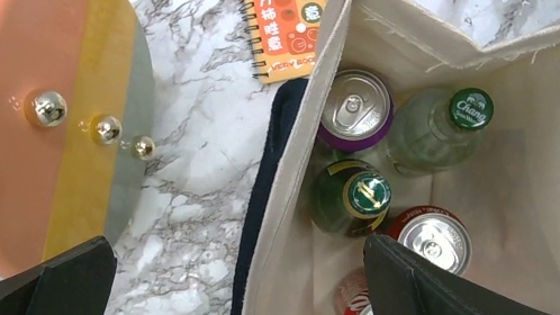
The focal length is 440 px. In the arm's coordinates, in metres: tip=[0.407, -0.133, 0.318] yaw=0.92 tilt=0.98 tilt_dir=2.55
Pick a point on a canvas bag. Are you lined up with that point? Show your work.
Canvas bag: at (533, 199)
Going straight down, the gripper lands at: (253, 241)
Error right in the picture ≈ 0.177 m
Error up in the picture ≈ 0.024 m
Picture right, in the arm's axes = (cos(yaw), sin(yaw)) = (cos(0.92), sin(0.92)) = (0.606, 0.796)
Picture up, in the arm's axes = (-sin(yaw), cos(yaw)) = (-0.796, 0.606)
Move = error right × picture right + error up × picture up = 0.177 × (0.606, 0.796) + 0.024 × (-0.796, 0.606) = (0.088, 0.155) m
New position = tip + move = (0.407, -0.133) + (0.088, 0.155) = (0.495, 0.022) m
Length of the move = √(0.088² + 0.155²) = 0.178 m
Lined up (within 0.02 m)? 0.178 ≥ 0.02, so no
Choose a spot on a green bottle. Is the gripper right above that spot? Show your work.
Green bottle: at (436, 132)
Going straight down, the gripper lands at: (253, 241)
Error right in the picture ≈ 0.116 m
Error up in the picture ≈ 0.071 m
Picture right, in the arm's axes = (cos(yaw), sin(yaw)) = (cos(0.92), sin(0.92)) = (0.606, 0.796)
Picture up, in the arm's axes = (-sin(yaw), cos(yaw)) = (-0.796, 0.606)
Move = error right × picture right + error up × picture up = 0.116 × (0.606, 0.796) + 0.071 × (-0.796, 0.606) = (0.014, 0.135) m
New position = tip + move = (0.407, -0.133) + (0.014, 0.135) = (0.421, 0.002) m
Length of the move = √(0.014² + 0.135²) = 0.136 m
Lined up (within 0.02 m)? 0.136 ≥ 0.02, so no
